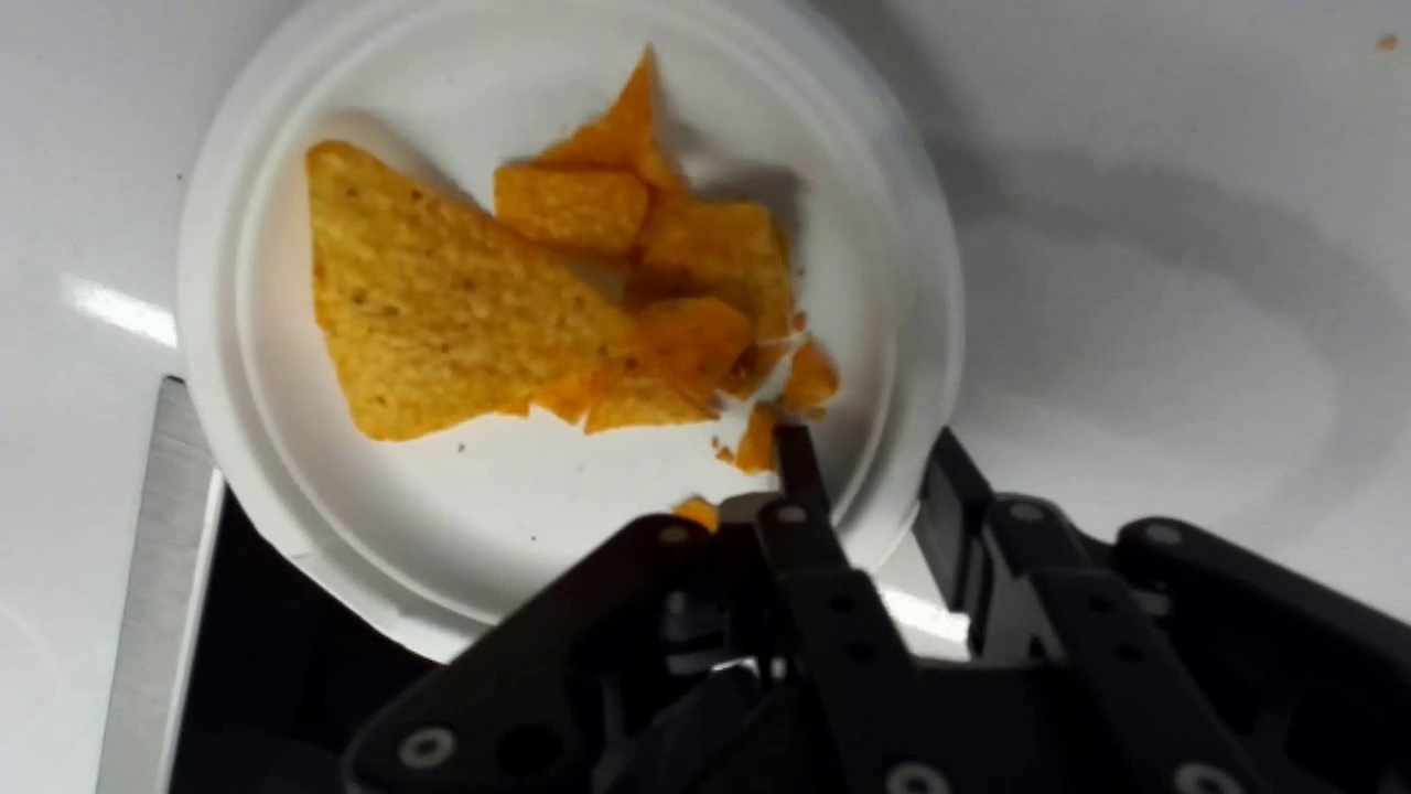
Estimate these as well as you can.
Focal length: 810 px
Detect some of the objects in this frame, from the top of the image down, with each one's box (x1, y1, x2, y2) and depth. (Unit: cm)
orange tortilla chip: [534, 47, 683, 190]; 15.3 cm
orange tortilla chip: [305, 141, 635, 440]; 16.5 cm
orange tortilla chip: [495, 165, 649, 256]; 15.6 cm
orange tortilla chip: [626, 194, 794, 341]; 15.7 cm
orange tortilla chip: [638, 297, 753, 405]; 16.3 cm
orange tortilla chip: [780, 339, 839, 414]; 16.6 cm
orange tortilla chip: [720, 343, 791, 401]; 16.7 cm
orange tortilla chip: [585, 358, 718, 434]; 16.9 cm
orange tortilla chip: [672, 496, 719, 533]; 17.8 cm

